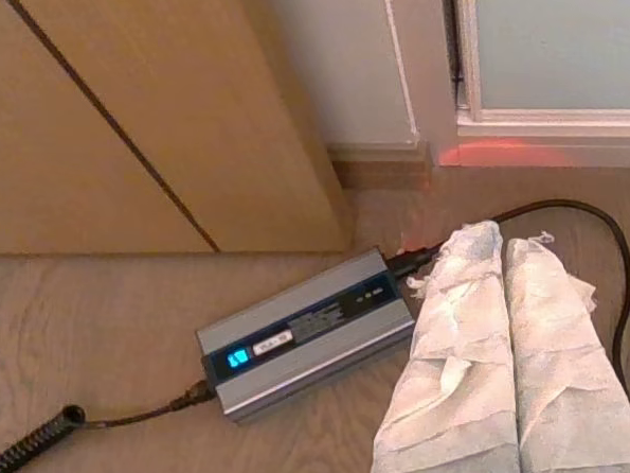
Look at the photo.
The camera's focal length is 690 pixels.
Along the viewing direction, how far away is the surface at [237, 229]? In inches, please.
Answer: 31.9 in
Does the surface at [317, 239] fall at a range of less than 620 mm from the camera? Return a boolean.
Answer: False
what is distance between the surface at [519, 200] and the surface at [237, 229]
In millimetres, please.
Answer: 339 mm
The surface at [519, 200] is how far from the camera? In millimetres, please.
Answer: 827 mm
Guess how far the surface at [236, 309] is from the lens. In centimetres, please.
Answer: 85.8 cm
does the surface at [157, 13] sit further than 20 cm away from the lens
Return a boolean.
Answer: True
